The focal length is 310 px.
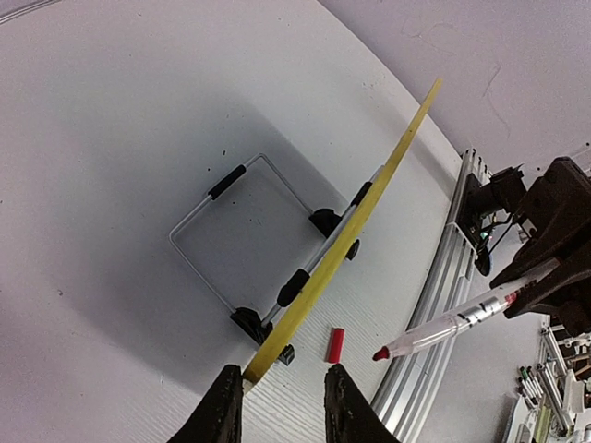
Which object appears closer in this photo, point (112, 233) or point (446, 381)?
point (112, 233)

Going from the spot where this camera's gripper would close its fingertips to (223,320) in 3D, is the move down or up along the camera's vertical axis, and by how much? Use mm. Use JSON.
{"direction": "down", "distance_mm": 49}

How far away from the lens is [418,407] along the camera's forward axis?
0.346 metres

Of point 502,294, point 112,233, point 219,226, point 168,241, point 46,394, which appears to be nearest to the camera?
point 502,294

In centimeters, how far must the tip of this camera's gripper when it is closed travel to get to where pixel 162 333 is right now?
20.4

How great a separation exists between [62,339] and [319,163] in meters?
0.370

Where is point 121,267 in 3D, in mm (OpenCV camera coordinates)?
(-151, 47, 257)

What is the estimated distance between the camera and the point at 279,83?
17.80 inches

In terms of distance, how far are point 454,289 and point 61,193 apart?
0.570 metres

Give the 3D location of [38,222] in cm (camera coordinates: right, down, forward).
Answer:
(-23.0, 0.7, 22.8)

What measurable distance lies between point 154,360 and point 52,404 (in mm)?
107

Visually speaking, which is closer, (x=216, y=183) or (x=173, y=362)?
(x=173, y=362)

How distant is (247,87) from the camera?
16.38 inches

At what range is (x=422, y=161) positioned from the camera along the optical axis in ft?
1.917

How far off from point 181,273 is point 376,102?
1.598 ft

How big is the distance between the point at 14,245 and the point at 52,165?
0.290ft

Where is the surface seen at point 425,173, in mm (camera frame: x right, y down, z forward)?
(269, -84, 572)

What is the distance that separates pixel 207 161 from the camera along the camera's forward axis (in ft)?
1.126

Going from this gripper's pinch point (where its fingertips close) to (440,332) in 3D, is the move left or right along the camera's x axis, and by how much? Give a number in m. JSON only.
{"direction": "right", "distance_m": 0.053}

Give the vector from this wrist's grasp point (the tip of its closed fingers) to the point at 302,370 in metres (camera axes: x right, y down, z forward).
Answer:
(0.016, 0.113, 0.213)

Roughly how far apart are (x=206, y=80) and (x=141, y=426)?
404mm

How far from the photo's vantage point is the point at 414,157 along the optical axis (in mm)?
571

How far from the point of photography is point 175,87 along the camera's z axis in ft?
1.171

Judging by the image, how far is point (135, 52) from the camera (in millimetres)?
344

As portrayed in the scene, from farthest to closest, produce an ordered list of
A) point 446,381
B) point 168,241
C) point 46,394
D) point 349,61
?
1. point 349,61
2. point 446,381
3. point 168,241
4. point 46,394

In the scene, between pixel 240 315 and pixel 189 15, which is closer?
pixel 240 315

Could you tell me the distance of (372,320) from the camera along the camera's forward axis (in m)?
0.377
